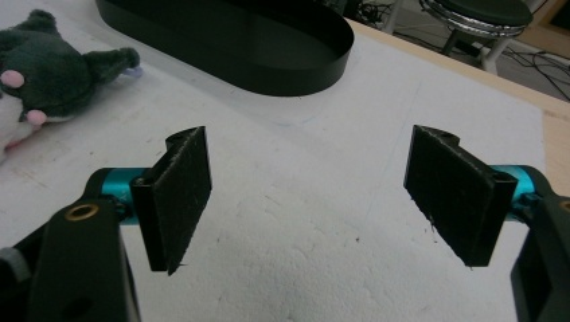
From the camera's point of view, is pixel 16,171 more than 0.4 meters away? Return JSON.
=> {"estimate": false}
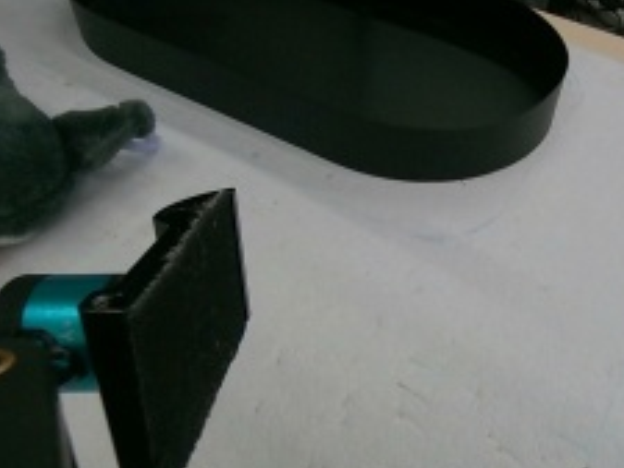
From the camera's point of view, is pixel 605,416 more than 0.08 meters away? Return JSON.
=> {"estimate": true}
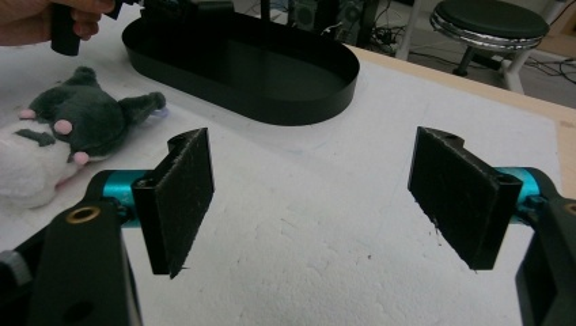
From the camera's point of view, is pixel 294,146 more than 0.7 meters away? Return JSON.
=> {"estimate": false}
